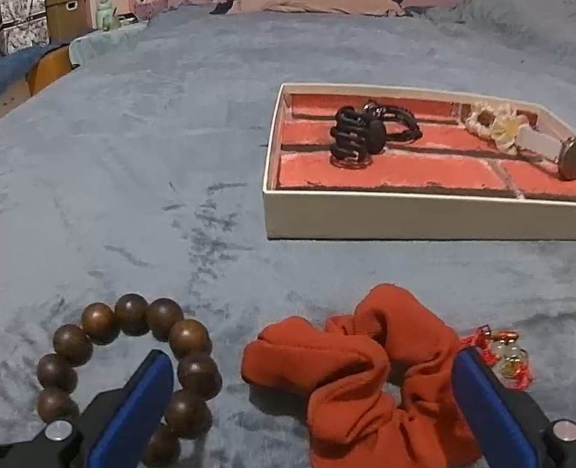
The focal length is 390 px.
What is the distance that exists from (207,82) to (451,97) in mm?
347

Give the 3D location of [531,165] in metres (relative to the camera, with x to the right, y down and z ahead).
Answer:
(0.246, -0.071, 0.334)

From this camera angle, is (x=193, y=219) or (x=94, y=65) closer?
(x=193, y=219)

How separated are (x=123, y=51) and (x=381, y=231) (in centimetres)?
86.0

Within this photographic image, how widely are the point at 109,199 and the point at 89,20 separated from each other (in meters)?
2.046

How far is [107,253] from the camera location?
9.40 inches

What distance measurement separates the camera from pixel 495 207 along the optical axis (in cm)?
22.3

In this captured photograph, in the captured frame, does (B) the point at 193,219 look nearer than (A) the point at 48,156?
Yes

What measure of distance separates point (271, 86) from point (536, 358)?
1.544 ft

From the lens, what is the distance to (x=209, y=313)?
0.199 metres

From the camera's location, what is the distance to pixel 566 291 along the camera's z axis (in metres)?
0.198

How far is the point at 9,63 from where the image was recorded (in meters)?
1.244

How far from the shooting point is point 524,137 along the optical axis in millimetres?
337

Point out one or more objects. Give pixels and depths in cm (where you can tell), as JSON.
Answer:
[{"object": "cream tray", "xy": [461, 220], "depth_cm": 23.2}, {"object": "red charm", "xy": [505, 362], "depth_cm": 16.0}, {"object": "orange scrunchie", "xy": [372, 409], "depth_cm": 12.5}, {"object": "brown bead bracelet", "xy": [133, 371]}, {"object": "watch", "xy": [571, 157], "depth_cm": 29.7}]

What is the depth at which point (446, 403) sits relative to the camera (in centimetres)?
12.4

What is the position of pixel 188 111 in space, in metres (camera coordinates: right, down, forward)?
(-0.122, -0.148, 0.445)

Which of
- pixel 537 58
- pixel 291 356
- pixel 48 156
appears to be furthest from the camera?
pixel 537 58

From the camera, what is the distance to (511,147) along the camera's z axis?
1.174 ft
